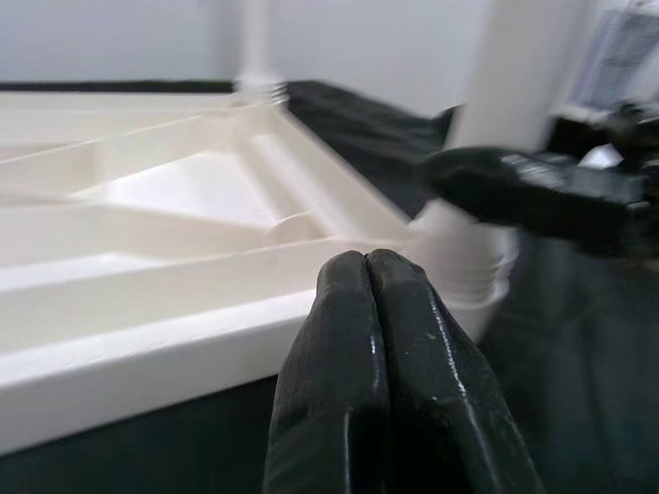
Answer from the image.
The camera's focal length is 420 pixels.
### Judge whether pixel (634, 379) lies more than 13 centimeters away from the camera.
Yes.

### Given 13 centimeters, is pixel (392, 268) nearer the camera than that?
Yes.

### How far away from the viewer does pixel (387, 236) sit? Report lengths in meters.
0.234 meters.

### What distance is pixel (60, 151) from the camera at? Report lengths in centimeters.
29.0 centimeters.

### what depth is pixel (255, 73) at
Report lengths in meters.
0.446 meters.

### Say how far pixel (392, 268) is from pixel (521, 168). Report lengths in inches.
4.3 inches.

